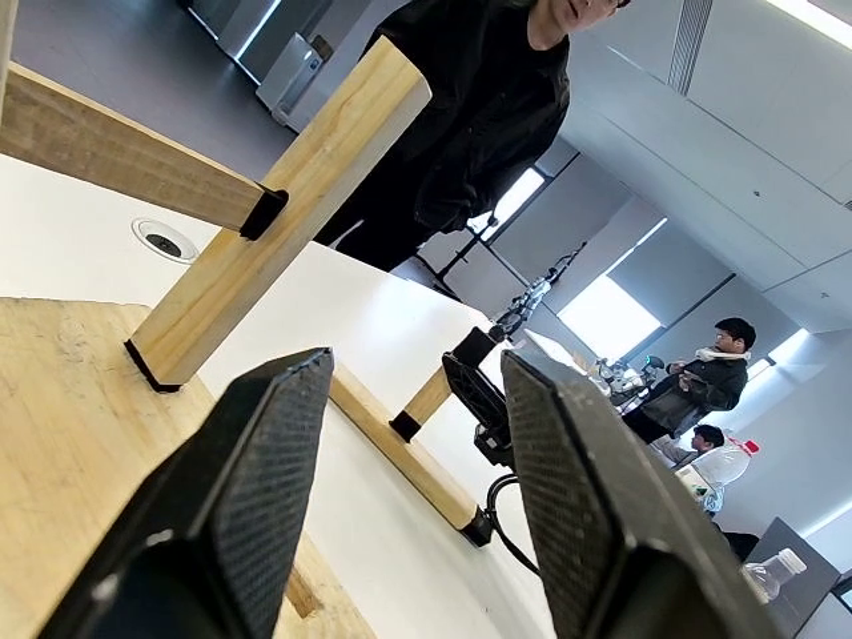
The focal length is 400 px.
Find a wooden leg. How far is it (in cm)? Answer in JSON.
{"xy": [382, 93], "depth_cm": 20.1}
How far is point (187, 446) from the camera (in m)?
0.060
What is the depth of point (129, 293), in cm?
29.0
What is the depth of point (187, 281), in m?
0.214
